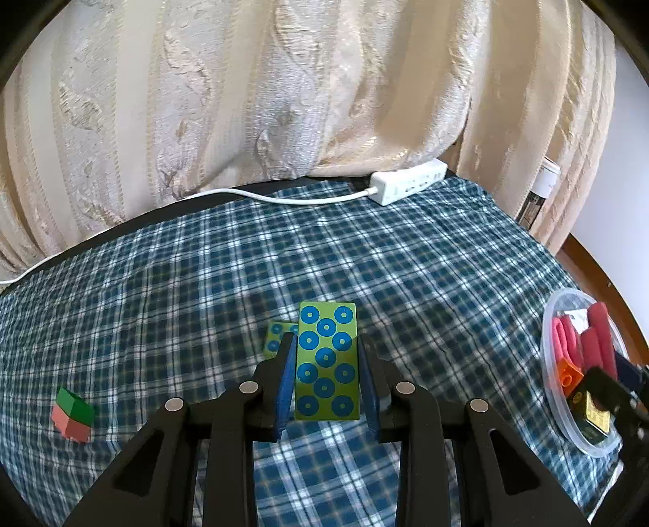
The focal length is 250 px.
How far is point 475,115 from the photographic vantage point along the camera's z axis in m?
0.39

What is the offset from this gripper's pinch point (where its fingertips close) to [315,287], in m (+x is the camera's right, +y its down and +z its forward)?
(-0.009, -0.022, 0.115)

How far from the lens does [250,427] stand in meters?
0.06

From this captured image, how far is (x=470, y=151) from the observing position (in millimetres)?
455

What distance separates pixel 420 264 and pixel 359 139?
23.4 cm

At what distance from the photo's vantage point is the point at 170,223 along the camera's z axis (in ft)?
1.04

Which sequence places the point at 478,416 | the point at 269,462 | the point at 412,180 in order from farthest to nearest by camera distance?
1. the point at 412,180
2. the point at 269,462
3. the point at 478,416

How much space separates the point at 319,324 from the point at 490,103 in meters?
0.59

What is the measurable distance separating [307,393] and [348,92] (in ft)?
1.17

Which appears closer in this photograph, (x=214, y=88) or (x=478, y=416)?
(x=478, y=416)

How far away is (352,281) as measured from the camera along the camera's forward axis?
25.3 centimetres

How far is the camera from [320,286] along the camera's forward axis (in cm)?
24.8

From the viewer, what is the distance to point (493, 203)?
39.8 centimetres

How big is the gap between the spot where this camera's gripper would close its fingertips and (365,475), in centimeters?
10.9

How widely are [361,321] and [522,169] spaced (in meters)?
0.52

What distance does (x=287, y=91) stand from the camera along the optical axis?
0.22 metres

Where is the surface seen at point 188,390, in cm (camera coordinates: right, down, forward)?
(-11.3, 9.5, 16.7)

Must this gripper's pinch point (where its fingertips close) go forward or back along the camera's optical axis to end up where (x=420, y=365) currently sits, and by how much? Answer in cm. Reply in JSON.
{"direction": "forward", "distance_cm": 6.0}

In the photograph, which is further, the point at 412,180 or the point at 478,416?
the point at 412,180

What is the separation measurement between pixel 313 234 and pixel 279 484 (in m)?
0.26

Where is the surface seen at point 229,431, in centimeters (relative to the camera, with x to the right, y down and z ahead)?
(-2.7, 4.4, 5.7)

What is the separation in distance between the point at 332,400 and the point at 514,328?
0.743ft

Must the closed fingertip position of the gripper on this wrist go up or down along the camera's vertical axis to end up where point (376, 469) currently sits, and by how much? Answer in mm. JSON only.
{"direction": "down", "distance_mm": 103}

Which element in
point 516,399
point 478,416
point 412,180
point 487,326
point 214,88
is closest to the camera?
point 478,416

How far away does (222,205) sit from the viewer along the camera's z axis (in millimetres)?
345

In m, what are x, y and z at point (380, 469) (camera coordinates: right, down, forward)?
(0.039, 0.138, 0.134)

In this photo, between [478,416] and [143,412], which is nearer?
[478,416]
